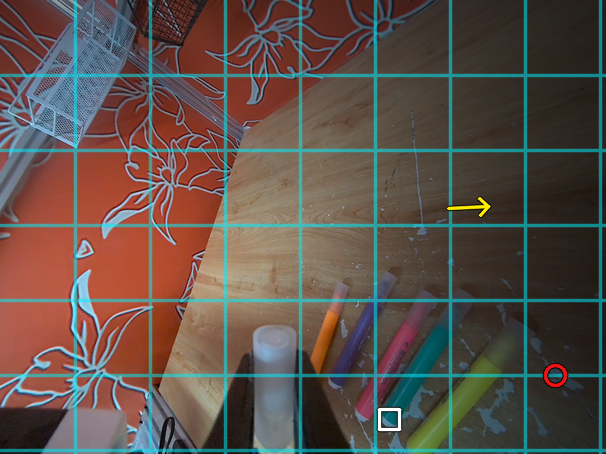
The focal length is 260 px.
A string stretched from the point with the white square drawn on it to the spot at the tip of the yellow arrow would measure 20.6 centimetres.
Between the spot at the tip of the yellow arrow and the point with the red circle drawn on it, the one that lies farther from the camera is the spot at the tip of the yellow arrow.
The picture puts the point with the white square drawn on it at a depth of 24.2 centimetres.
